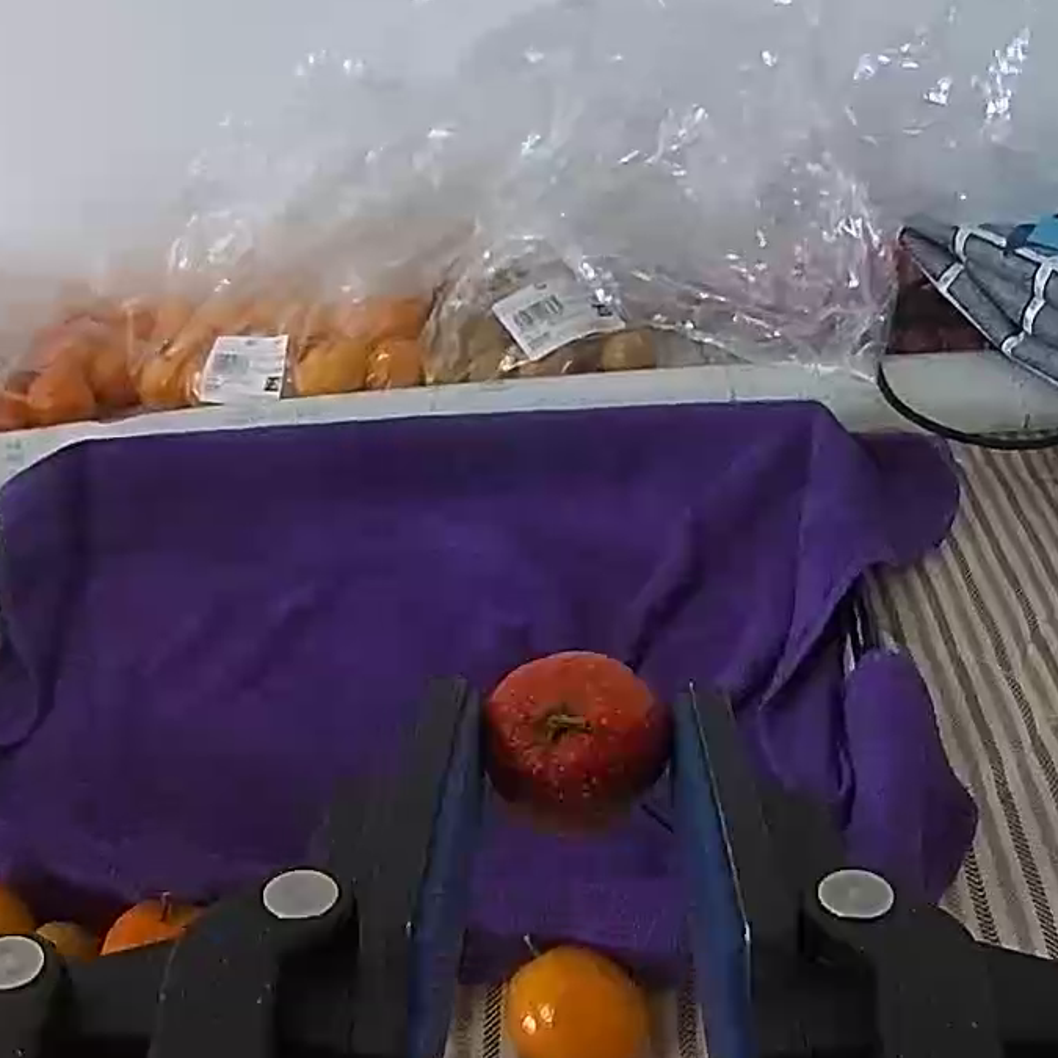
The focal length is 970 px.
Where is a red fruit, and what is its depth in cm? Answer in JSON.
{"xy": [579, 731], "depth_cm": 11.3}
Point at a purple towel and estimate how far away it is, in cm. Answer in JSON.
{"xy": [231, 618], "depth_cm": 34.0}
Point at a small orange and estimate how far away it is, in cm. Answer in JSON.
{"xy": [571, 1007], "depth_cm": 18.8}
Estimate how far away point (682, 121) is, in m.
0.424
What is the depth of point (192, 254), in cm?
49.6
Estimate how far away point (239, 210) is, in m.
0.490
